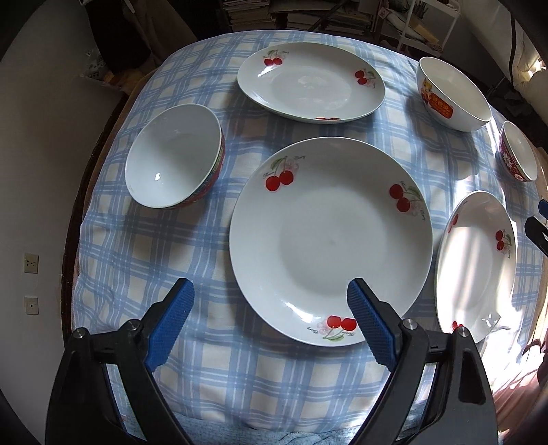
Q: The small red-rimmed bowl seen at (173, 166) closer than 10 centimeters to the lens?
A: No.
Q: Can you estimate how far the blue checked tablecloth seen at (144, 260) is from the small red-rimmed bowl seen at (173, 166) in centimeters?
A: 11.3 centimeters.
Q: Need depth of the spot at pixel (258, 248) from the camera. I need it in centimeters.
A: 19.3 centimeters.
Q: Please tell me the depth of the blue checked tablecloth seen at (144, 260) as seen from the camera. I need it in centimeters.
A: 21.0 centimeters.
Q: the depth at the spot at pixel (169, 317) in centimeters?
A: 7.7 centimeters.
Q: Could you estimate how far the spot at pixel (341, 129) is from the camera in centimeters?
A: 21.5 centimeters.
Q: how far is it the spot at pixel (357, 251) to the spot at pixel (341, 129)
I need it in centimeters.
A: 13.5 centimeters.
